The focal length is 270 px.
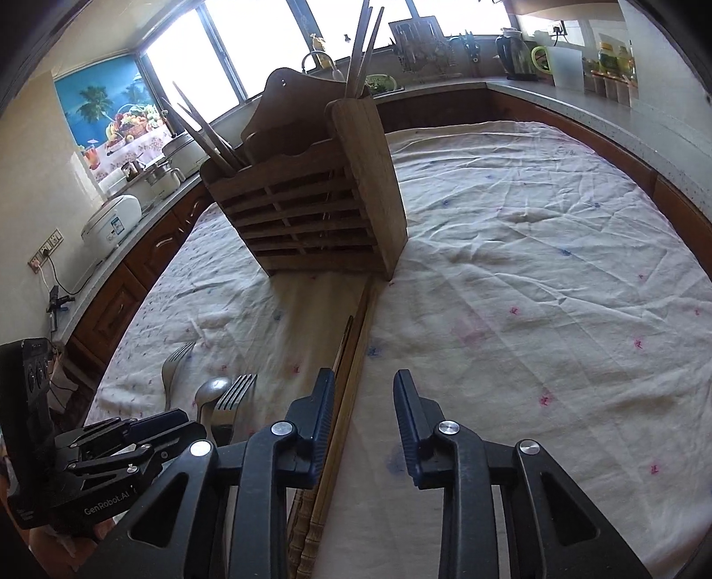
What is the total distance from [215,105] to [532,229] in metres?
2.32

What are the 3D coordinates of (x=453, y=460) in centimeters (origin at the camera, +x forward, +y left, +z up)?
(6.3, -2.5, -4.2)

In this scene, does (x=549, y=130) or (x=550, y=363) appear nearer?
(x=550, y=363)

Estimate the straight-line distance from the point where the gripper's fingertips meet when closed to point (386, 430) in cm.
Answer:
3.4

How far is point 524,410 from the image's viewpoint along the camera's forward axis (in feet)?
0.39

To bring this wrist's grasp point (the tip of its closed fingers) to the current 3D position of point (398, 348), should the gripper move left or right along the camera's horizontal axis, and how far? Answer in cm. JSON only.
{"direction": "right", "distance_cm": 2.2}

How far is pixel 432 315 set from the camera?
179 millimetres

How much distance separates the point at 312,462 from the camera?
68 millimetres

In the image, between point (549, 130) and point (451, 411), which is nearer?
point (451, 411)

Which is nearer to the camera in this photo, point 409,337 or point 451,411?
point 451,411

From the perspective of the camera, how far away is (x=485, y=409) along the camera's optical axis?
0.13 meters

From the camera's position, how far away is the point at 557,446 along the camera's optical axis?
97 mm

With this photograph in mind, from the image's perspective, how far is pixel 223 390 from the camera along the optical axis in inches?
7.36

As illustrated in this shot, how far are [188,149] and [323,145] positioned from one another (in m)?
1.79

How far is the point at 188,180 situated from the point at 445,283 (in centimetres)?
159.9

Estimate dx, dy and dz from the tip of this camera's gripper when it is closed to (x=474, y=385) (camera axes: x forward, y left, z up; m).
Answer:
(0.008, -0.061, -0.008)

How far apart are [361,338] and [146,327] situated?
1.139 feet

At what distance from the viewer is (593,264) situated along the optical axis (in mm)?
153

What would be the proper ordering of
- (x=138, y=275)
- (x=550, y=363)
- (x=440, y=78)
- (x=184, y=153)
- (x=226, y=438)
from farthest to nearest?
(x=184, y=153) → (x=440, y=78) → (x=138, y=275) → (x=226, y=438) → (x=550, y=363)

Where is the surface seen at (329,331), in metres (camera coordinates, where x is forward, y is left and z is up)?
(0.198, 0.023, -0.019)

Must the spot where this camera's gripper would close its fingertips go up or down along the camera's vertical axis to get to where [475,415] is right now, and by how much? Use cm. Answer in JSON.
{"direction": "down", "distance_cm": 2.1}

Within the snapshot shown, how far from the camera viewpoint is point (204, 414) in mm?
178

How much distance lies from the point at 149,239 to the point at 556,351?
1289 millimetres

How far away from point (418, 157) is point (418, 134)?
77mm

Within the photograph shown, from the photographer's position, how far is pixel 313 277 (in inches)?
9.71

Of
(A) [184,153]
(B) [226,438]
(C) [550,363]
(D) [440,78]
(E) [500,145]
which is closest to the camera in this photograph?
(C) [550,363]

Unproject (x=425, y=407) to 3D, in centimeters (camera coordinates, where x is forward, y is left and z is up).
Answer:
(8.7, -2.2, -3.4)
